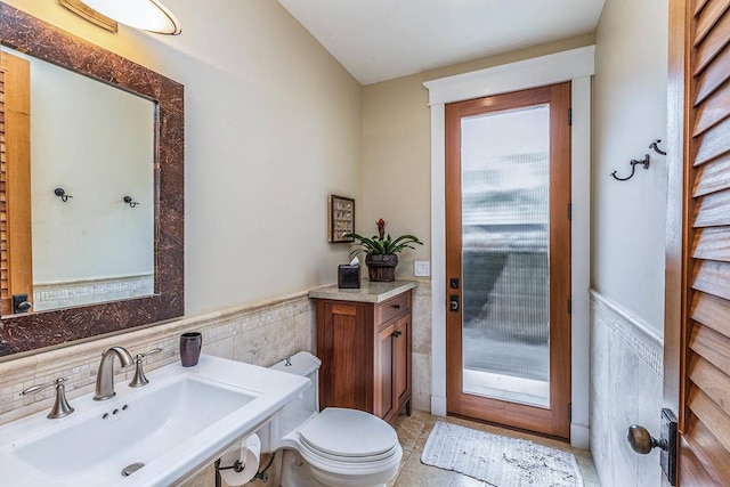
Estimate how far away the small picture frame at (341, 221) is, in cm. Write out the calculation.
Endpoints: (342, 196), (341, 243)
Actual span: about 33.6 cm
Apparent span = sqrt((342 - 341)^2 + (243 - 196)^2) = 47 px
Focal length: about 330 px
Distance from the camera = focal length * actual span / apparent span = 330 * 33.6 / 47 = 235.9 cm
